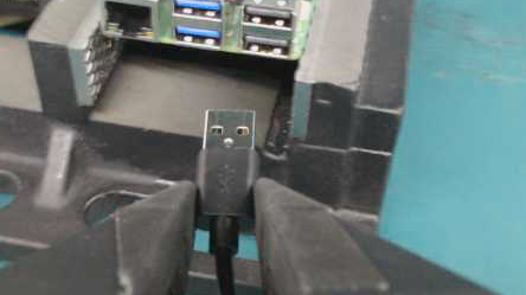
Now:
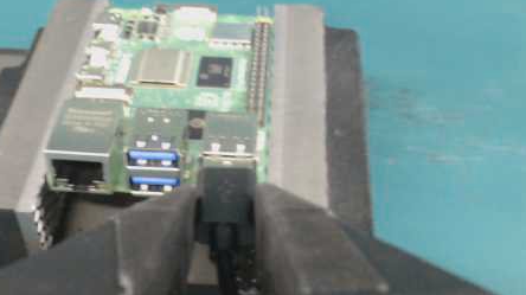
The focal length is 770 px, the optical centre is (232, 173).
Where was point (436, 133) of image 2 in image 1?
[491, 54]
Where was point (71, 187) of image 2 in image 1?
[121, 33]
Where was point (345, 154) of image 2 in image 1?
[387, 36]
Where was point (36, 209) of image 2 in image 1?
[87, 48]
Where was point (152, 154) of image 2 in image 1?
[197, 3]
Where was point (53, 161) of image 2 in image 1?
[107, 3]
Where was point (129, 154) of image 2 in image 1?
[176, 1]
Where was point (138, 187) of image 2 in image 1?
[182, 38]
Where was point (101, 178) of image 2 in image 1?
[149, 25]
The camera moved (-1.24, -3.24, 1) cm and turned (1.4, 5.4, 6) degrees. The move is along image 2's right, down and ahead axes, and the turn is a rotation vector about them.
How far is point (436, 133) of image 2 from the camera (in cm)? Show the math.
Match in image 1: (491, 54)
Lens distortion: small
Corrected for the turn = (491, 54) rotated by (-1.4, -5.4, -6) degrees = (399, 54)
Shift in y = 54 − 133 = -79 px
Pixels from centre = 54 − 173 = -119 px
Depth = (focal length × move down − pixels from centre × move ahead) ÷ shift = (770 × (-3.24) − (-119) × 1) ÷ (-79) = (-2494.8 − (-119)) ÷ (-79) = -2375.8 ÷ (-79) = 30.1 cm
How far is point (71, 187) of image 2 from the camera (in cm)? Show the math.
Match in image 1: (121, 33)
Lens distortion: small
Corrected for the turn = (121, 33) rotated by (-1.4, -5.4, -6) degrees = (33, 66)
Shift in y = 66 − 187 = -121 px
Pixels from centre = 66 − 173 = -107 px
Depth = (focal length × move down − pixels from centre × move ahead) ÷ shift = (770 × (-3.24) − (-107) × 1) ÷ (-121) = (-2494.8 − (-107)) ÷ (-121) = -2387.8 ÷ (-121) = 19.7 cm
